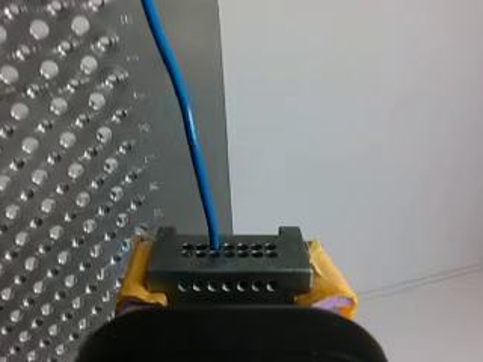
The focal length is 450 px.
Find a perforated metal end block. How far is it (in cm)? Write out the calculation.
Position in the image: (257, 272)
Opposite edges: (148, 266), (310, 266)
Apparent size = 310 - 148 = 162 px
True size: about 4.0 cm
Distance = focal length * true size / apparent size = 450 * 4.0 / 162 = 11.1 cm
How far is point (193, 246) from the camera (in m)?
0.121
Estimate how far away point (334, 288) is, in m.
0.113
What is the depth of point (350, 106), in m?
1.064
